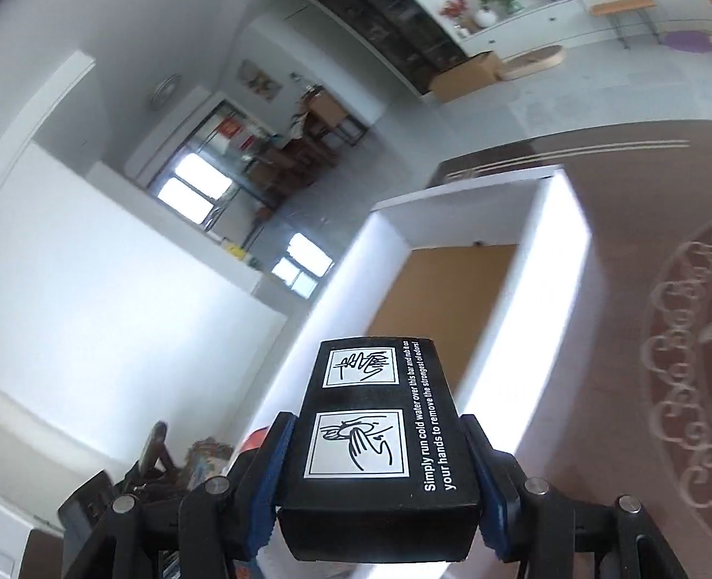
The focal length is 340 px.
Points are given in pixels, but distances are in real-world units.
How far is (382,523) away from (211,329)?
85.19 inches

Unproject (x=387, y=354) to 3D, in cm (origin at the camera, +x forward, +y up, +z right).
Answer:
(14.4, -2.8, 1.4)

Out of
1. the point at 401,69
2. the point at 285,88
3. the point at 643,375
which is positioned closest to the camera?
the point at 643,375

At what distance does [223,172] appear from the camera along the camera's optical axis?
495.3 centimetres

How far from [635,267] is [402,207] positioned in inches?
12.49

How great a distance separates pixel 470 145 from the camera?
185.1 cm

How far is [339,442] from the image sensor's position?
97 mm

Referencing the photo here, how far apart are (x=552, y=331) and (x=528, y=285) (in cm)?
6.7

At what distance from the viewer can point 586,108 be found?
4.068 feet

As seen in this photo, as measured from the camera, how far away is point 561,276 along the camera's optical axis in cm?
28.2

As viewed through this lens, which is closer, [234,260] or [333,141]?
[234,260]

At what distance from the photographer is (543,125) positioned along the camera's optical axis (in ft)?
4.719

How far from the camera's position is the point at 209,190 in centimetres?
488.8

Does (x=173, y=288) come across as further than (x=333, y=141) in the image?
No

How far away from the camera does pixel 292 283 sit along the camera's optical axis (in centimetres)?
272.1

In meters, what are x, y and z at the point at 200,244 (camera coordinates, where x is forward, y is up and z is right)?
(2.998, 0.475, -1.500)

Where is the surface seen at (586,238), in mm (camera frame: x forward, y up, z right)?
(307, 66, 254)

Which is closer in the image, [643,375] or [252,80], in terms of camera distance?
[643,375]

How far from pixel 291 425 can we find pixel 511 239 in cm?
36.7

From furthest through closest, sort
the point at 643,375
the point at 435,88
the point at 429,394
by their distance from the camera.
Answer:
the point at 435,88 → the point at 643,375 → the point at 429,394

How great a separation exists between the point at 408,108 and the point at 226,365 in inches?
127.49

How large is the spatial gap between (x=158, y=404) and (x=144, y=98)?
3.738 metres

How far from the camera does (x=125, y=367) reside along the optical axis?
1722 mm
